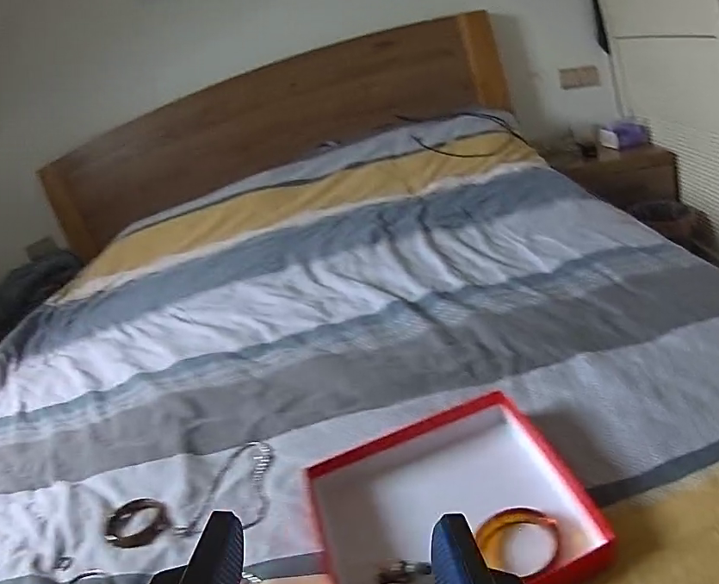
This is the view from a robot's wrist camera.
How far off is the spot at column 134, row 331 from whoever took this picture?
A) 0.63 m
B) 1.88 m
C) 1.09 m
C

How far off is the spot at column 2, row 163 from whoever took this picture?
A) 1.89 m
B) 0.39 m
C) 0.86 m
A

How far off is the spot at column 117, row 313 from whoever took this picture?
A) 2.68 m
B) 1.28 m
B

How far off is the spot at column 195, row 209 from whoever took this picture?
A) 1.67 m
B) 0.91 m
A

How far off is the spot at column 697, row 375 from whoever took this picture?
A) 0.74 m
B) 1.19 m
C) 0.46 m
C

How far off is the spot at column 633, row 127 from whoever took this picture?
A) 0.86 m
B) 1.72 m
B

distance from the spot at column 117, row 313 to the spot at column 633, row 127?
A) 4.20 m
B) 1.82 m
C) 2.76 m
B

